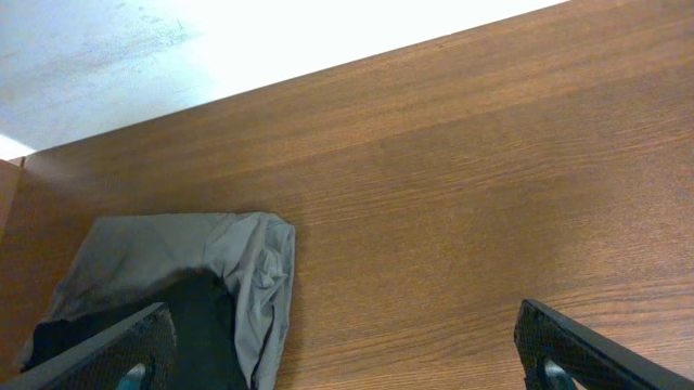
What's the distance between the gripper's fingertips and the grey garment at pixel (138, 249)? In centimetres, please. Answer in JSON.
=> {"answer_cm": 42.8}
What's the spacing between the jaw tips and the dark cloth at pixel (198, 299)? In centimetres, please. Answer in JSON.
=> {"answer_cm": 32.2}
